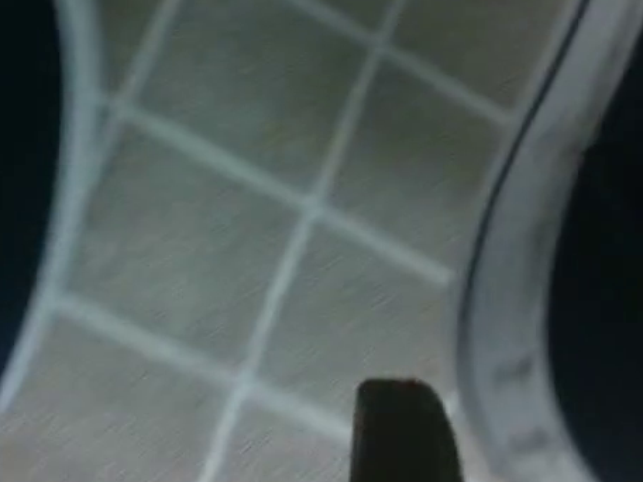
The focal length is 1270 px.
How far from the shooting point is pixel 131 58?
24.8cm

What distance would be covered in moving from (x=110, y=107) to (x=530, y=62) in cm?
10.0

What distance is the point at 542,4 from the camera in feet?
0.956

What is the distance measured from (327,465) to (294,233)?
0.048 metres

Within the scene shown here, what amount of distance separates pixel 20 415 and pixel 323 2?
4.14 inches

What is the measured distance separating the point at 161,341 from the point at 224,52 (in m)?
0.060

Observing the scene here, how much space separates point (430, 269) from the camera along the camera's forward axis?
0.277m

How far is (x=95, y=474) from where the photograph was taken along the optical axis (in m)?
0.242

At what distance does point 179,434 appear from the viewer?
250 mm

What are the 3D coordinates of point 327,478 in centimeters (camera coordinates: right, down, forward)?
(0.1, 4.8, 26.4)

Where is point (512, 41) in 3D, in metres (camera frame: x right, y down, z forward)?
(0.043, -0.045, 0.288)

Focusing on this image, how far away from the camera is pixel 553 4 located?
293mm

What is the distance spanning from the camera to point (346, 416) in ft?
0.875

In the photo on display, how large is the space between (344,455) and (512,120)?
0.274 feet

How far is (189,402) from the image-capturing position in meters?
0.252

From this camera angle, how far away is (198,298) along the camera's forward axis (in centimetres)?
25.3

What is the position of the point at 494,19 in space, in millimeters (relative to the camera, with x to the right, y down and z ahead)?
(38, -50, 286)

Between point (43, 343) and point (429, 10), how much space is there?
11.1 centimetres
